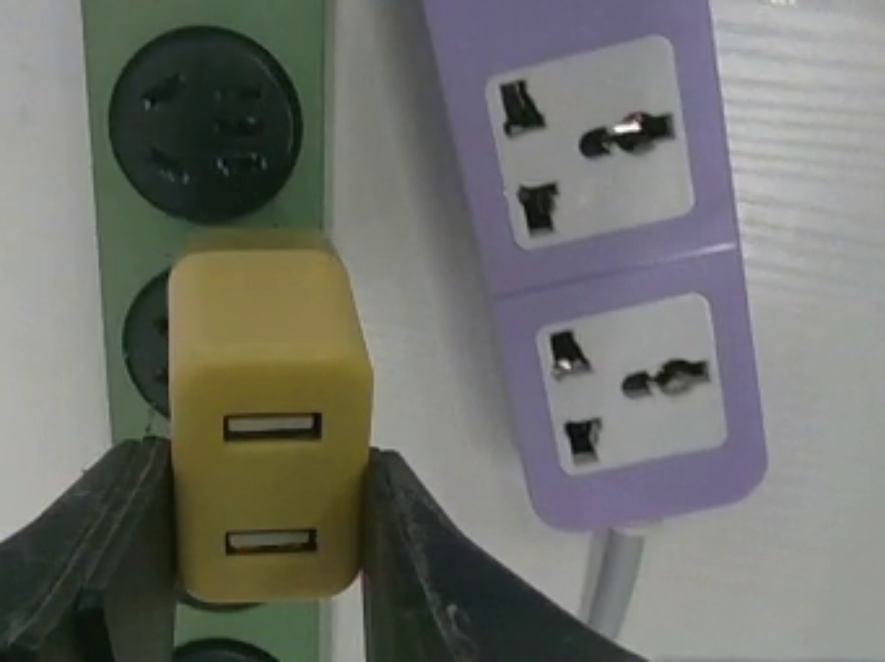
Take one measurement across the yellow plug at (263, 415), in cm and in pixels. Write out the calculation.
Real span: about 2.5 cm
Opposite edges: (172, 415), (369, 415)
Apparent span = 369 - 172 = 197 px
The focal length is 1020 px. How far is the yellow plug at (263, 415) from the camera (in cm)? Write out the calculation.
Distance from the camera = focal length * real span / apparent span = 1020 * 2.5 / 197 = 12.9 cm
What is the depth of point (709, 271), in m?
0.193
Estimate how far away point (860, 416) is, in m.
0.232
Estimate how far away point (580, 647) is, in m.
0.077
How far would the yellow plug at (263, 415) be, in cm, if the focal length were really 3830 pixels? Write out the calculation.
Distance from the camera = focal length * real span / apparent span = 3830 * 2.5 / 197 = 48.6 cm
